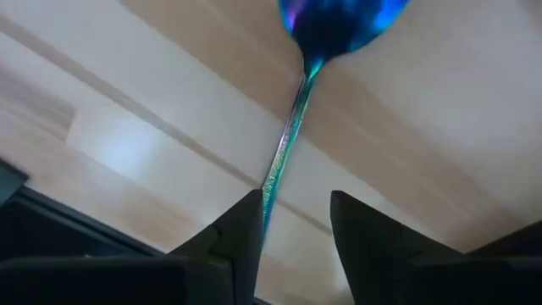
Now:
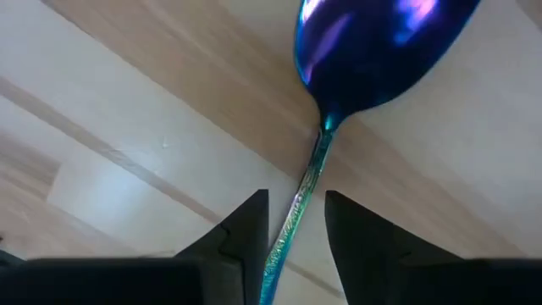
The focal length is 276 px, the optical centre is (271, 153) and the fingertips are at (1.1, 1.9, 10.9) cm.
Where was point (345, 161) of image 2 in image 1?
[326, 103]
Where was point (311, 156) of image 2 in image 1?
[295, 99]
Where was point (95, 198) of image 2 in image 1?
[114, 144]
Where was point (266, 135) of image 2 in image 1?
[256, 81]
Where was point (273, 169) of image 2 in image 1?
[262, 111]
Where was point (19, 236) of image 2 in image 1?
[44, 177]
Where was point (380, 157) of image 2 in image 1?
[357, 99]
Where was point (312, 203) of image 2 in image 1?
[298, 143]
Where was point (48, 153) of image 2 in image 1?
[64, 99]
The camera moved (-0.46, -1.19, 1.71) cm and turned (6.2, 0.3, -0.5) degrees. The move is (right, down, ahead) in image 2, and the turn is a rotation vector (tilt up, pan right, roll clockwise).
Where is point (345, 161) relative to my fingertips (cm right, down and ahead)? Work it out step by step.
In image 1: (326, 103)
Lens distortion: small
Corrected for the turn = (326, 103) rotated by (-6.2, -0.3, 0.5) degrees = (324, 134)
Shift in y = 134 - 161 = -27 px
Pixels from centre = 134 - 153 = -19 px
Depth = (focal length * move down - pixels from centre * move ahead) / shift = (276 * (-1.19) - (-19) * 1.71) / (-27) = (-328.44 - (-32.49)) / (-27) = -295.95 / (-27) = 11.0 cm
Right of the camera = (x - centre x) * depth / focal length = (345 - 271) * 11.0 / 276 = 2.9 cm
Down from the camera = (y - centre y) * depth / focal length = (161 - 153) * 11.0 / 276 = 0.3 cm
From the fingertips = (right, down, depth) - fingertips = (2.9, 0.3, 11.0) - (1.1, 1.9, 10.9) = (1.8, -1.6, 0.1) cm
Between the fingers? maybe
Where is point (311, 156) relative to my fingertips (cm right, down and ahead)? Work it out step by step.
In image 1: (295, 99)
Lens distortion: small
Corrected for the turn = (295, 99) rotated by (-6.2, -0.3, 0.5) degrees = (294, 130)
Shift in y = 130 - 156 = -26 px
Pixels from centre = 130 - 153 = -23 px
Depth = (focal length * move down - pixels from centre * move ahead) / shift = (276 * (-1.19) - (-23) * 1.71) / (-26) = (-328.44 - (-39.33)) / (-26) = -289.11 / (-26) = 11.1 cm
Right of the camera = (x - centre x) * depth / focal length = (311 - 271) * 11.1 / 276 = 1.6 cm
Down from the camera = (y - centre y) * depth / focal length = (156 - 153) * 11.1 / 276 = 0.1 cm
From the fingertips = (right, down, depth) - fingertips = (1.6, 0.1, 11.1) - (1.1, 1.9, 10.9) = (0.5, -1.8, 0.2) cm
Between the fingers? maybe
